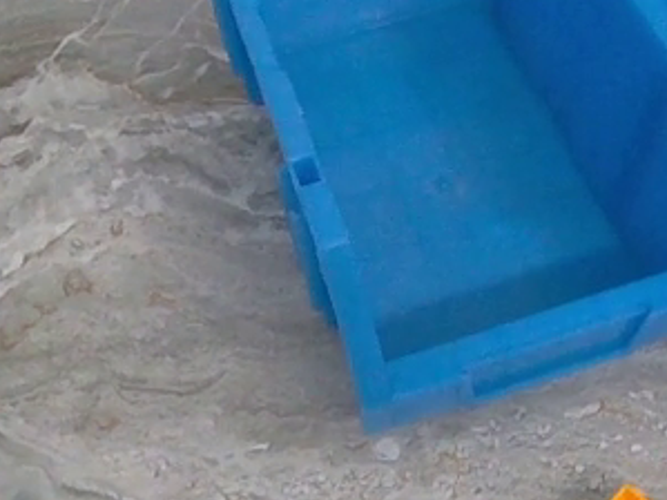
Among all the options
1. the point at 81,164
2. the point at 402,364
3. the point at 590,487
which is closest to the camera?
the point at 402,364

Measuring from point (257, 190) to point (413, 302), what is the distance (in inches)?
3.89

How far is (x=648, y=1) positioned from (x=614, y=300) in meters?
0.110

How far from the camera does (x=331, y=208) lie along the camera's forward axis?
294mm

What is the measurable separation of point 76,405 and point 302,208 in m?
0.157

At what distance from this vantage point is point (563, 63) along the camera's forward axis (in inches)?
15.89

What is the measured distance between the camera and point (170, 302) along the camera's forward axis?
1.329 feet

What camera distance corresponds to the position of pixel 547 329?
324 mm

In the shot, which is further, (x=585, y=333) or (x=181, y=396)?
(x=181, y=396)

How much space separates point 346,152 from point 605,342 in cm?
16.1

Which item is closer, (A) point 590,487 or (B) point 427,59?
(A) point 590,487

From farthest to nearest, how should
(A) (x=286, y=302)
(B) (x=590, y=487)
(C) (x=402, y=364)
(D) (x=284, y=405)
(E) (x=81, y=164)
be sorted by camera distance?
(E) (x=81, y=164), (A) (x=286, y=302), (D) (x=284, y=405), (B) (x=590, y=487), (C) (x=402, y=364)

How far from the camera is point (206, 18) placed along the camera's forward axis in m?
0.496

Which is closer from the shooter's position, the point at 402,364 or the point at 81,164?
the point at 402,364

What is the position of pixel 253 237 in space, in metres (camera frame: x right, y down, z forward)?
(-0.039, -0.006, 0.420)

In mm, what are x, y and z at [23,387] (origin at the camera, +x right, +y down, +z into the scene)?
(-140, 62, 389)

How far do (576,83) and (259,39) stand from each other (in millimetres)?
150

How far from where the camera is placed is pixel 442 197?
16.47 inches

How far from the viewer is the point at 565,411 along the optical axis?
0.364m

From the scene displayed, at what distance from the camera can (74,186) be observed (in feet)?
1.455

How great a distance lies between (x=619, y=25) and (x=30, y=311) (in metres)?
0.286

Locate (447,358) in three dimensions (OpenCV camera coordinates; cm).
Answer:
(4.1, 3.9, 32.1)

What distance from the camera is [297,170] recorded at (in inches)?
11.92
